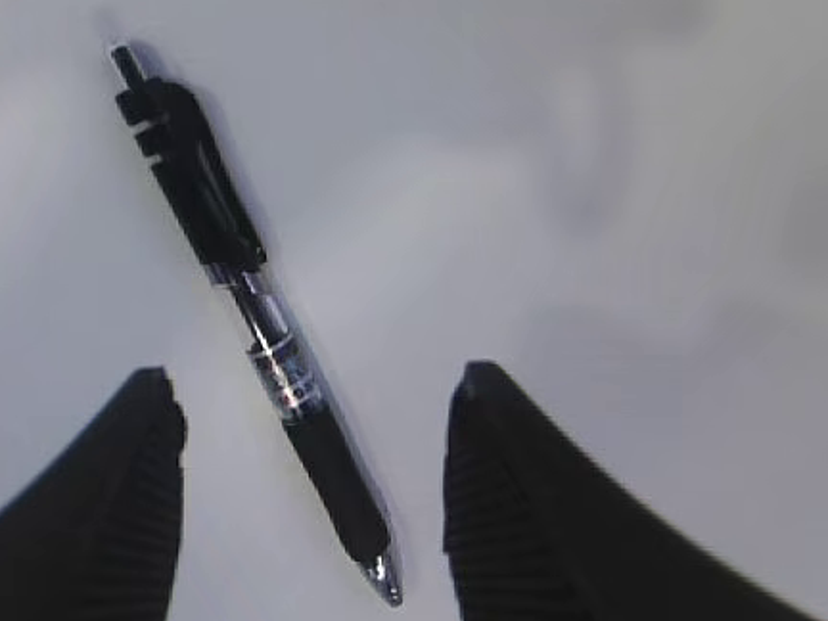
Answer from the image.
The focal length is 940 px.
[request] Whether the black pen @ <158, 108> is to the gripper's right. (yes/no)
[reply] no
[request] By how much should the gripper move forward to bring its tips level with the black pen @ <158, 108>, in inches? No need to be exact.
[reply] Approximately 4 in.
